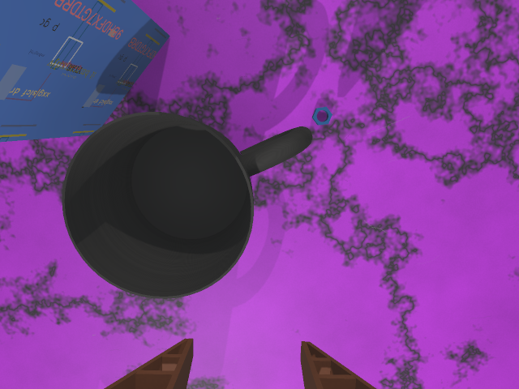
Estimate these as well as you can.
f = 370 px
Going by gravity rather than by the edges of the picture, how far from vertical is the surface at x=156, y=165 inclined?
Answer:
90 deg.
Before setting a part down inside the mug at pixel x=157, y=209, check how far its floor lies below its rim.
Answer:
0.07 metres.
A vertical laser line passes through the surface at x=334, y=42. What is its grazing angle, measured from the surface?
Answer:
90 deg.
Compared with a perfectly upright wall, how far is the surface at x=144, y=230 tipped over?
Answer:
5 deg.
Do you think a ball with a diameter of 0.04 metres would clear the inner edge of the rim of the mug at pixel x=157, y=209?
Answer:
Yes.
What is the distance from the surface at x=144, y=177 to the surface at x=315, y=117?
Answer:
0.10 metres.
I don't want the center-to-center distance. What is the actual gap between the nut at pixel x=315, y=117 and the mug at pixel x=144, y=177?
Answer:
0.02 metres.
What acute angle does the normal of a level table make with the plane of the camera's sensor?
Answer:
79 deg.
